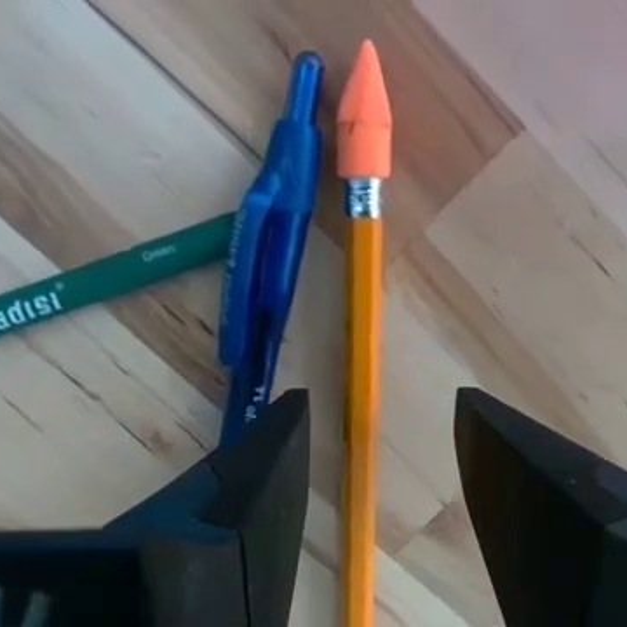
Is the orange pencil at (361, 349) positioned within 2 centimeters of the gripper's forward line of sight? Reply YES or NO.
YES
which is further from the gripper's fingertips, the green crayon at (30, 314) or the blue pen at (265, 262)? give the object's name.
the green crayon
